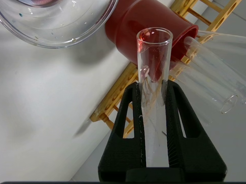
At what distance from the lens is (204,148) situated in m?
0.10

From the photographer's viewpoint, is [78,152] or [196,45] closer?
[196,45]

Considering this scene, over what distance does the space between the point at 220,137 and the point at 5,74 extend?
19.86 inches

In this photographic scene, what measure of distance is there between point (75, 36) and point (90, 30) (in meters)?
0.01

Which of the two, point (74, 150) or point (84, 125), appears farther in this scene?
point (74, 150)

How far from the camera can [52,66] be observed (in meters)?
0.20

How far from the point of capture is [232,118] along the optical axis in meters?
0.44

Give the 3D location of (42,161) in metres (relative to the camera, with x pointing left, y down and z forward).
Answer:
(0.165, 0.143, 0.356)

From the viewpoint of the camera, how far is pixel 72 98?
273mm

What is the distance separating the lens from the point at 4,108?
18.7cm

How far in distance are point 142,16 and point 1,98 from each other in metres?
0.16

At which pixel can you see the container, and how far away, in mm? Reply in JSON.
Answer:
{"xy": [50, 31], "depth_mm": 132}

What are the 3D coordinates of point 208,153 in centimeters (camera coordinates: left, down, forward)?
(-5.2, 3.8, 9.7)

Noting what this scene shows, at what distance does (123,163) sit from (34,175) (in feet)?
1.18

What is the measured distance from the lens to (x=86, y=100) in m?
0.31

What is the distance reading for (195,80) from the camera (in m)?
0.14

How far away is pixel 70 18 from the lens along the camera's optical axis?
0.17 metres

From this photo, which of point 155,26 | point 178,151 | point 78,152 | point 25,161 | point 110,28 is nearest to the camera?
point 178,151
